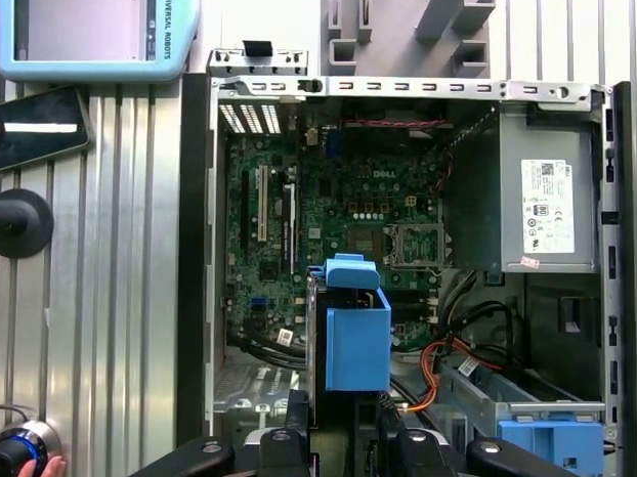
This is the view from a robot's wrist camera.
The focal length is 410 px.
**Between the blue plastic bracket at (356, 337) and the spot at pixel (256, 232), which is nearer the lens? Format: JSON**
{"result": "blue plastic bracket at (356, 337)"}

**I'd like the distance from the camera to the spot at pixel (190, 245). Answer in cm. Format: JSON**
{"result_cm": 31.2}

**At what distance from the camera does the spot at pixel (206, 147) appear in cm? Format: JSON**
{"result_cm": 31.8}

**Could you estimate how far the spot at pixel (618, 80) is from the camera in cm? Format: JSON**
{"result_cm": 49.8}

**Estimate the camera's range to the spot at pixel (524, 356). Answer in cm. Format: JSON**
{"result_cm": 46.3}

**Quick one: depth of the spot at pixel (619, 46) in cm? Format: JSON**
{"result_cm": 49.9}

**The spot at pixel (618, 80) to the blue plastic bracket at (356, 337), how far in cm? Format: JSON**
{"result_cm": 56.3}

**From the camera, how far is the spot at pixel (121, 335) in cm? Format: JSON**
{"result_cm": 47.6}

